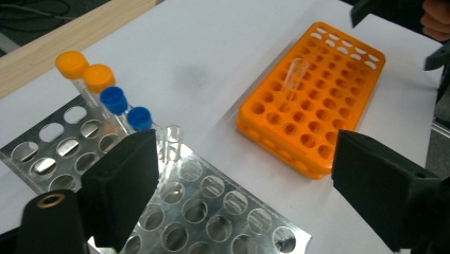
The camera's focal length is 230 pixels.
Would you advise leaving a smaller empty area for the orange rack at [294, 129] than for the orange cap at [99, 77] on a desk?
No.
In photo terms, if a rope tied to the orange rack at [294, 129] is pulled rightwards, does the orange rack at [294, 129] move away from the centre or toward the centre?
Away from the centre.
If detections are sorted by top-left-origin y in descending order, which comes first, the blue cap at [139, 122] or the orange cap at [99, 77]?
The blue cap.
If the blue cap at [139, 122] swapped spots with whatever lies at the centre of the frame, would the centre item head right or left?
Left.
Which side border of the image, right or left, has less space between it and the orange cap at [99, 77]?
Left.
